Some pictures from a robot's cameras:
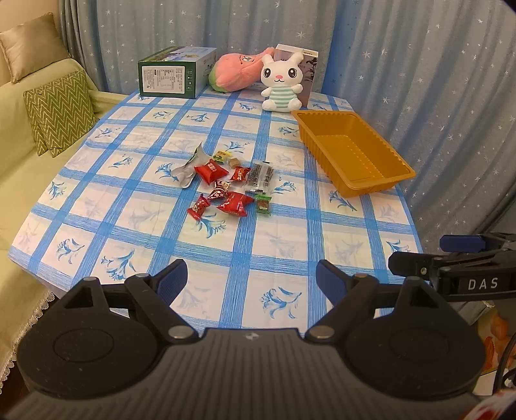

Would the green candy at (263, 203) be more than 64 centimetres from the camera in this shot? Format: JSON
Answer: {"estimate": false}
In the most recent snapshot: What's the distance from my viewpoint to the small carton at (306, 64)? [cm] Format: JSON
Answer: {"estimate_cm": 63.7}
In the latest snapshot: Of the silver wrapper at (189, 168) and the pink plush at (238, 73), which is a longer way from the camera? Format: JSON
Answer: {"estimate": "pink plush"}
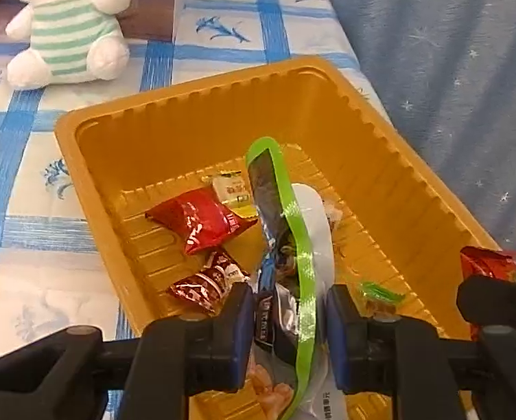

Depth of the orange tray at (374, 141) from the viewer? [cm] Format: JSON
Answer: {"estimate_cm": 35.4}
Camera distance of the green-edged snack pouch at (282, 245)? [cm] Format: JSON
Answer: {"estimate_cm": 15.2}
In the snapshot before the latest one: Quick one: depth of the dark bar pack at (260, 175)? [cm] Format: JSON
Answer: {"estimate_cm": 45.6}
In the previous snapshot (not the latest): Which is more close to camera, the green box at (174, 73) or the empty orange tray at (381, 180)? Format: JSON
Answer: {"estimate": "empty orange tray"}
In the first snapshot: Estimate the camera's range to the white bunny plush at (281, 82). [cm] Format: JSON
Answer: {"estimate_cm": 62.3}
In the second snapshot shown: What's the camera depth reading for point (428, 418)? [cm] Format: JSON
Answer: {"estimate_cm": 6.6}
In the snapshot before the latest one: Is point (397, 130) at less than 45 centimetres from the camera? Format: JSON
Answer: {"estimate": false}
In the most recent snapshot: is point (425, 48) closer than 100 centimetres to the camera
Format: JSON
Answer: {"estimate": true}
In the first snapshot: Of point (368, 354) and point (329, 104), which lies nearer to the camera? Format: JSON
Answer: {"estimate": "point (368, 354)"}
